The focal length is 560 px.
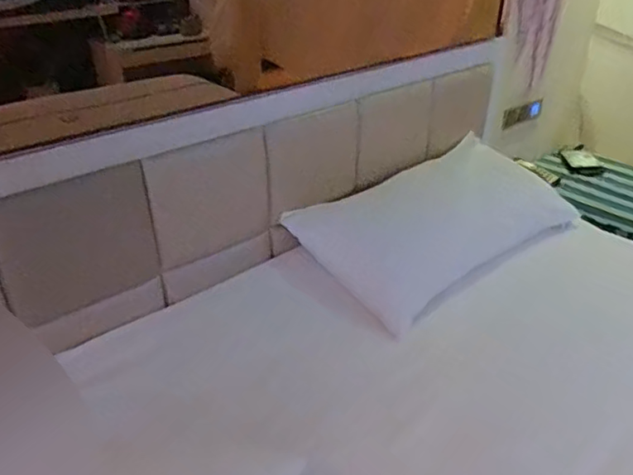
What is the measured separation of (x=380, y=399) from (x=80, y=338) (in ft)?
2.087

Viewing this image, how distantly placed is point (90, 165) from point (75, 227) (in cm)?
13.5

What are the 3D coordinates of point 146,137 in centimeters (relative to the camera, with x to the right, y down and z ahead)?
(-33.3, -19.5, 110.0)

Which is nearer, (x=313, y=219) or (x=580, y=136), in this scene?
(x=313, y=219)

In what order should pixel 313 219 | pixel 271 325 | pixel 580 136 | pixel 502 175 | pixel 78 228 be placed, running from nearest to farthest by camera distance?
pixel 78 228 < pixel 271 325 < pixel 313 219 < pixel 502 175 < pixel 580 136

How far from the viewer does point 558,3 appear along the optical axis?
2030mm

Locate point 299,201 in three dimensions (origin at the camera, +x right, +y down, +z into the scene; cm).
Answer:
(-4.2, -9.2, 144.1)

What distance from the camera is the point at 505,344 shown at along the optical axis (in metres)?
1.176

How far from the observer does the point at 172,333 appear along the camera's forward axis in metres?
1.213

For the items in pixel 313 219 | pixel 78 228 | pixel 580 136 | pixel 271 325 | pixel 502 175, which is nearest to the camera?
pixel 78 228

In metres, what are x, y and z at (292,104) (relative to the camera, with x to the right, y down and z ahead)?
(-0.057, -0.316, 1.336)

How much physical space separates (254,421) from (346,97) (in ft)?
2.623

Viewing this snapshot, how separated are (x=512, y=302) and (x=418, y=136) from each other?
2.097 ft

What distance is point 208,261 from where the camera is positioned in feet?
4.316

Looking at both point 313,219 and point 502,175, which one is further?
point 502,175

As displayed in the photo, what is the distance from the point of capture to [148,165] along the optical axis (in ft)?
3.747

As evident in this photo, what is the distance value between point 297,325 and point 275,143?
1.427 feet

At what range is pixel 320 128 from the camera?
1407 mm

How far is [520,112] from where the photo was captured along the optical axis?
6.787ft

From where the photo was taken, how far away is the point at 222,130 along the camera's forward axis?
49.01 inches

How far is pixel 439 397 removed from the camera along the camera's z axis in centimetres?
110.2

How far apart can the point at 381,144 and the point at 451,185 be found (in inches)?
9.26

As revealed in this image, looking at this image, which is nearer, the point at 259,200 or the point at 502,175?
the point at 259,200
